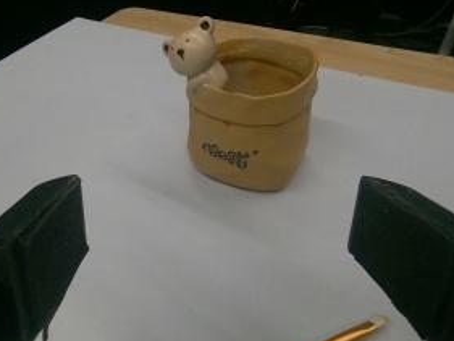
Q: will need to grip the tan cup near (x=249, y=128), how wide is it
A rough figure will do. Answer in a sentence.
A: It measures about 7 centimeters.
